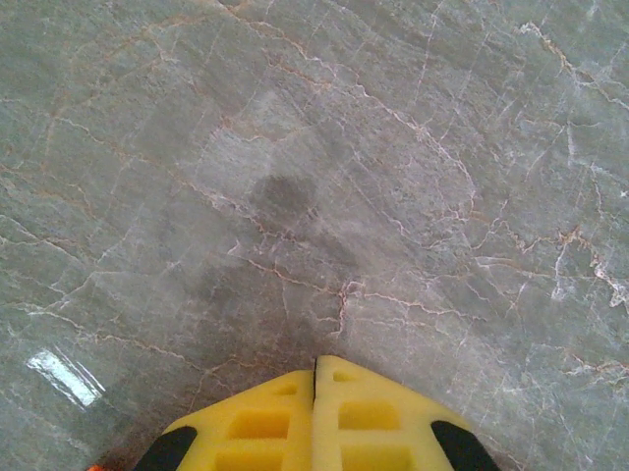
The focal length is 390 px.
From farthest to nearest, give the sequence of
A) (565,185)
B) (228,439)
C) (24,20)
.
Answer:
(565,185), (24,20), (228,439)

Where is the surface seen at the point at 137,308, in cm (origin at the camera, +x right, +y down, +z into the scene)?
(-6.1, 2.5, 13.5)

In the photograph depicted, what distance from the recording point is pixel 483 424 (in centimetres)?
15.0

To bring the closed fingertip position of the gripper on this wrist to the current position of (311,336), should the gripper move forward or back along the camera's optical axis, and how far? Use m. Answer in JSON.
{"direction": "forward", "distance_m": 0.048}

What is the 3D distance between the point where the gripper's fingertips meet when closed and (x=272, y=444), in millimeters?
34

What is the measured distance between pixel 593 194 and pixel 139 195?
168mm

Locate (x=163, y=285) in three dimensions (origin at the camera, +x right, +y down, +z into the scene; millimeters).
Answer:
(-51, 17, 135)

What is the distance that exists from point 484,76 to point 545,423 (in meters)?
0.14

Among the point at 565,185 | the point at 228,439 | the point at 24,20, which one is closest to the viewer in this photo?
the point at 228,439

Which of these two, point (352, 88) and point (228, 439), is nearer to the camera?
point (228, 439)

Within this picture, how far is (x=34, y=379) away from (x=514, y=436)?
0.18 m

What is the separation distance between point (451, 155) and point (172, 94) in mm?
101

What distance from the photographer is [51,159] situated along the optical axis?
0.423ft

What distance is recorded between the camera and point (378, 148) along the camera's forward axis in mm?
139

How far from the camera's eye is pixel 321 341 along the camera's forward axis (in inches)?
5.57

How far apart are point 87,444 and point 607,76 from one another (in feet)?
0.77

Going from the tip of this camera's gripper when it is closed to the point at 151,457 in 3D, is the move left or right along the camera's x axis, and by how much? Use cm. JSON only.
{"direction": "left", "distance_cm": 2.5}

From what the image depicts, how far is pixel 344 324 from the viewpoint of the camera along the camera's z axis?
14.2cm

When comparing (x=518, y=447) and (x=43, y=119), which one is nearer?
(x=43, y=119)

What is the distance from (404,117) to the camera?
0.455 feet

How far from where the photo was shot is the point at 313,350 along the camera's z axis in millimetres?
142

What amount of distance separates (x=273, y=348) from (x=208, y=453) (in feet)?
0.27

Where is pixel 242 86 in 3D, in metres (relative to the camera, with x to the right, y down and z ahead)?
(-0.023, -0.052, 0.133)

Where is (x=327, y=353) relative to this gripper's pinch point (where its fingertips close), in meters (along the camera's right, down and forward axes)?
(0.005, 0.009, 0.048)

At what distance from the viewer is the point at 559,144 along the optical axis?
145 mm

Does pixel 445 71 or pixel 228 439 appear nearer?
pixel 228 439

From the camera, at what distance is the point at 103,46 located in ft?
0.42
